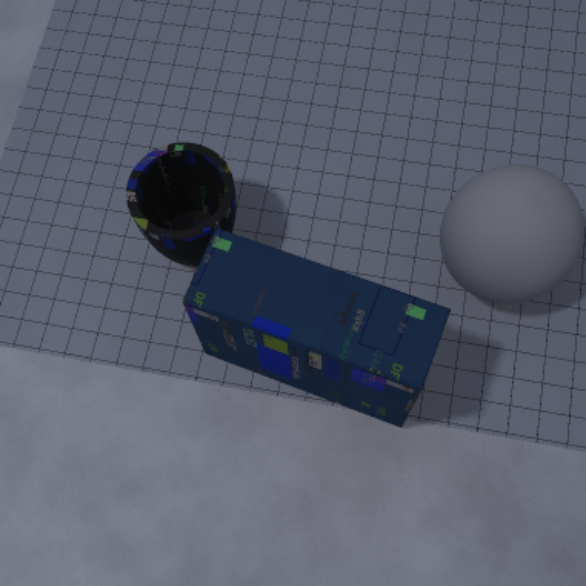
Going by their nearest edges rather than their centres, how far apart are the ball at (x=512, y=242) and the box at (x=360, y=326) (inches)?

1.3

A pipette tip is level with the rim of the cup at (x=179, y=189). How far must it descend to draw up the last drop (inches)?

1.8

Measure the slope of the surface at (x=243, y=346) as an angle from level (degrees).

90

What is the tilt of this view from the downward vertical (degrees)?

23

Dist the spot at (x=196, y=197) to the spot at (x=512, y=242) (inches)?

6.6

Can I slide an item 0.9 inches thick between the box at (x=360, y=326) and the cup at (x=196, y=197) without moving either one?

No

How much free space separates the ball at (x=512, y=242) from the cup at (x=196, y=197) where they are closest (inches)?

4.0

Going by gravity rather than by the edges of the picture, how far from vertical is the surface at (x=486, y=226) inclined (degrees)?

53

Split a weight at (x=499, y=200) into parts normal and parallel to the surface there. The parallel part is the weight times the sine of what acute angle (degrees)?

23

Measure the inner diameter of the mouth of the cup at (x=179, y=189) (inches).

1.7

